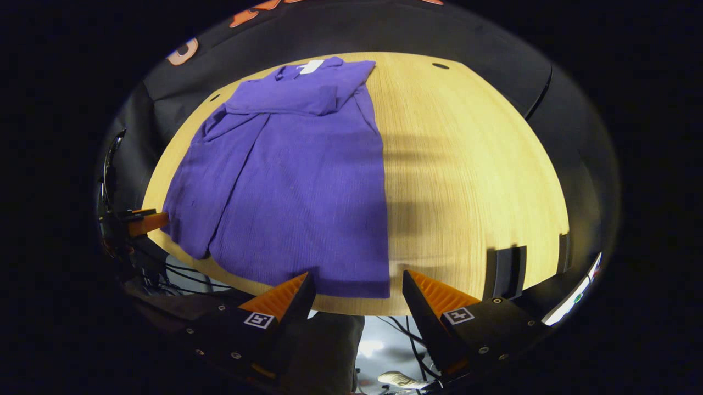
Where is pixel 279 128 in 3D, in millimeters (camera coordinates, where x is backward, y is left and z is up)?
(-216, 105, 120)

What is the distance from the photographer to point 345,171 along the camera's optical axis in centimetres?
18.2

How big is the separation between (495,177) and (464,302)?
0.570ft

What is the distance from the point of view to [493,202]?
15.4cm

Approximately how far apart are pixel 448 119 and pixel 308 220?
247 mm

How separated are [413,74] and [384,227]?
1.281 ft

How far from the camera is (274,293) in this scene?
0.104 meters

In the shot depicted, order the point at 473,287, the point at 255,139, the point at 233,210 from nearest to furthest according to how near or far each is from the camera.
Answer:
the point at 473,287, the point at 233,210, the point at 255,139

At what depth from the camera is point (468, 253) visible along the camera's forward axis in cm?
14.0

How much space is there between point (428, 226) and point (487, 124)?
0.762 feet

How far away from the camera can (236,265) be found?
0.500 ft

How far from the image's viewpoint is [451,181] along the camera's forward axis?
169mm

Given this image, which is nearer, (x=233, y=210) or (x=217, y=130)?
(x=233, y=210)

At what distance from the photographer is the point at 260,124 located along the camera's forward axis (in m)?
0.226

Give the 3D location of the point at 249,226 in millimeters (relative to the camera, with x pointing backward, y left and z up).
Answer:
(-167, 113, -30)

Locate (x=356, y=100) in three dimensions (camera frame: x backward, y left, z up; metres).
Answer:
(-0.227, -0.006, 0.177)

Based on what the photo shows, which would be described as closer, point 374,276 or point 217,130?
point 374,276

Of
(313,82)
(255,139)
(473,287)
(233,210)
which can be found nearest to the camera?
(473,287)

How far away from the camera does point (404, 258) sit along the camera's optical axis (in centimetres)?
14.8

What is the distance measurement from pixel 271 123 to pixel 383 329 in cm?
106.6

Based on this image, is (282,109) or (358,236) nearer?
(358,236)

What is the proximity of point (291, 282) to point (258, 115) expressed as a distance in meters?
0.292

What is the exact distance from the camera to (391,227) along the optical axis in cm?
16.0
